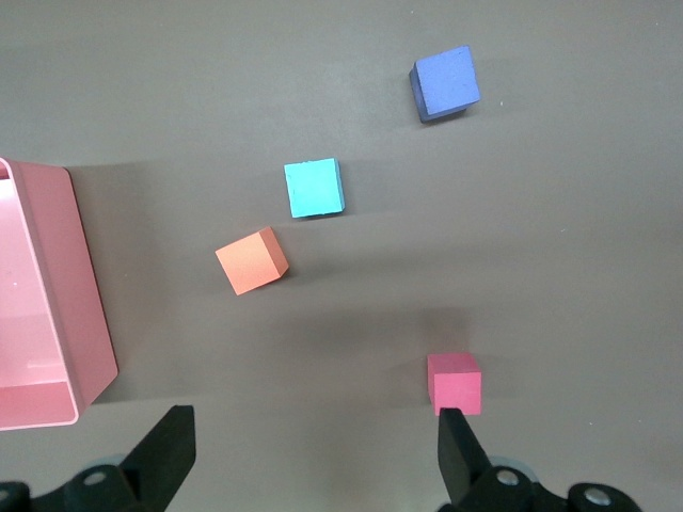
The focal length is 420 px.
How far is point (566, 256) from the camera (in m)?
0.54
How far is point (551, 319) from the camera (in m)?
0.56
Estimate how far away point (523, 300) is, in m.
0.55
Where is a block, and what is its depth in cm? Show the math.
Position in the image: (444, 85)
Edges: (436, 54), (453, 112)
Size in pixels = √((453 − 436)² + (112 − 54)²) = 60 px
True size ≈ 6.1 cm
Distance from the camera = focal length × true size / size in pixels = 420 × 6.1 / 60 = 42.7 cm
